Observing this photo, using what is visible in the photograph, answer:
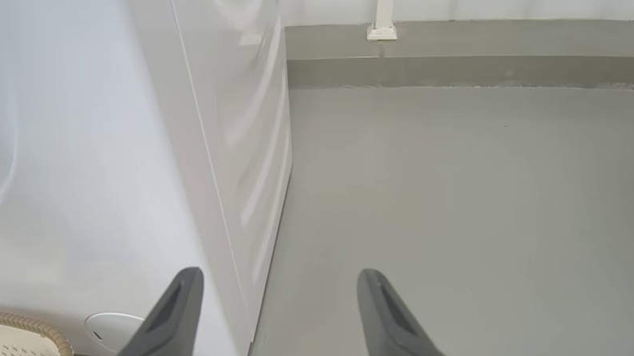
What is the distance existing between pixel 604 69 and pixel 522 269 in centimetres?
66.3

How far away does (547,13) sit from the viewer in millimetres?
1178

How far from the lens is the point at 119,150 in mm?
235

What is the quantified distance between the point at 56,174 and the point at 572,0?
4.288ft

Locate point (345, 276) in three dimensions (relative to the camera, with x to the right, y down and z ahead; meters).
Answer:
(0.040, 0.141, 0.556)

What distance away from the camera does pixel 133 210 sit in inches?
10.36

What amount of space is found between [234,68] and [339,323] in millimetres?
328

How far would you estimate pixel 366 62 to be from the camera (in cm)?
102.2

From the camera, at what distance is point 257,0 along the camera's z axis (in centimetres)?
44.4

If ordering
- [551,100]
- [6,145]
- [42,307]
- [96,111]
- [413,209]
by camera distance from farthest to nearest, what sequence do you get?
[551,100], [413,209], [42,307], [6,145], [96,111]

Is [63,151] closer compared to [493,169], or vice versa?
[63,151]

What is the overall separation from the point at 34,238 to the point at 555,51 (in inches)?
43.36

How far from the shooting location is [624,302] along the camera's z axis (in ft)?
1.689

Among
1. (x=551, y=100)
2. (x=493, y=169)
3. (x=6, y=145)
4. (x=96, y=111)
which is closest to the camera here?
(x=96, y=111)

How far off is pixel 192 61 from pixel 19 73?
10.1cm

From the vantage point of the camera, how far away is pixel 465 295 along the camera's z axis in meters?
0.528

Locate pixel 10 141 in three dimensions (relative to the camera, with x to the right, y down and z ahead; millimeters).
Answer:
(-202, -26, 241)

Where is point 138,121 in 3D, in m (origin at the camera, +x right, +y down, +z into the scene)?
(-0.103, -0.033, 0.222)

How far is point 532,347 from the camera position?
0.462m

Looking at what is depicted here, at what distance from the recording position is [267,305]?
51.4 cm

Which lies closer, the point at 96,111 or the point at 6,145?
the point at 96,111

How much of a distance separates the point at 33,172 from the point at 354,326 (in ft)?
1.285
